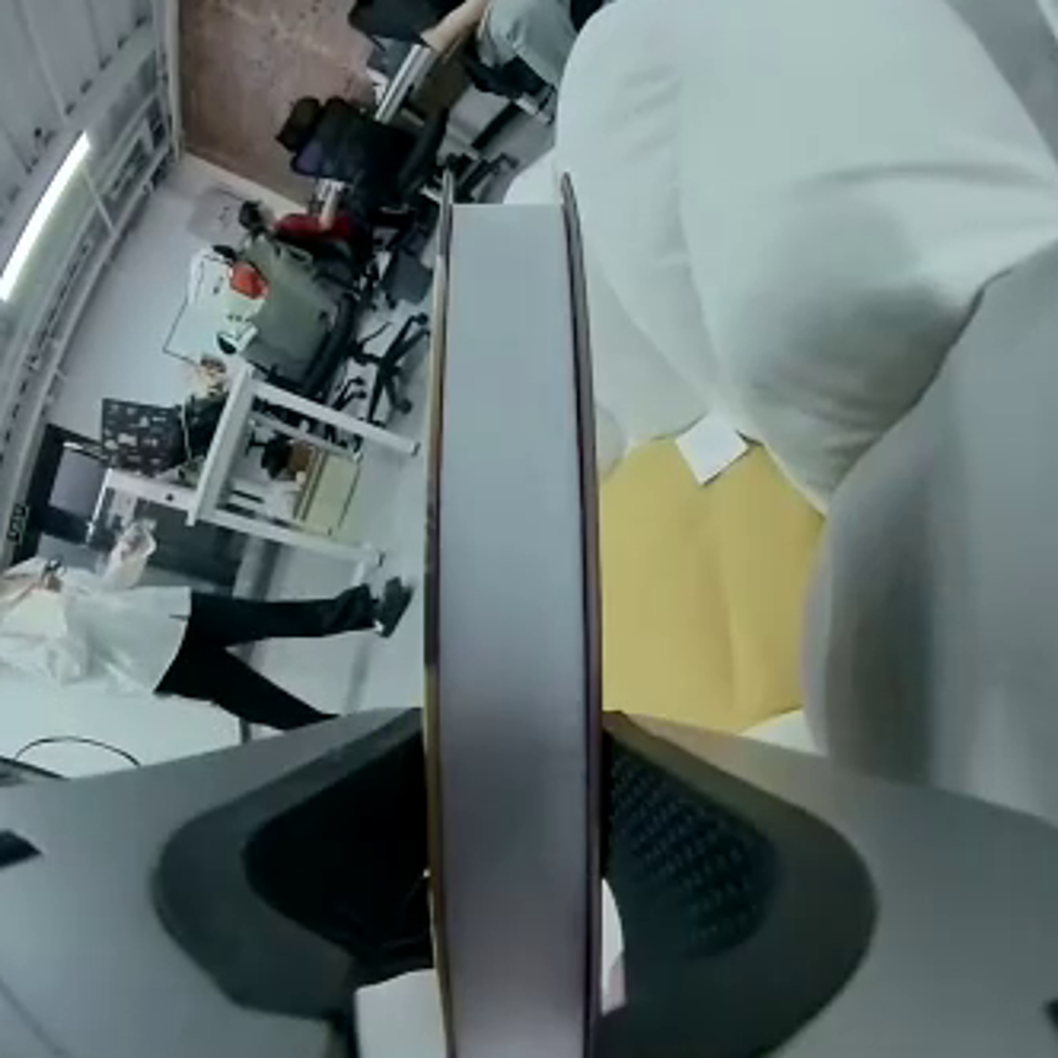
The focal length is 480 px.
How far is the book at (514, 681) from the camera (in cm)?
9.0
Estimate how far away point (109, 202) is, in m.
3.421
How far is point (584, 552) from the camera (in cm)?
8.9
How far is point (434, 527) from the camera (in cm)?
9.0
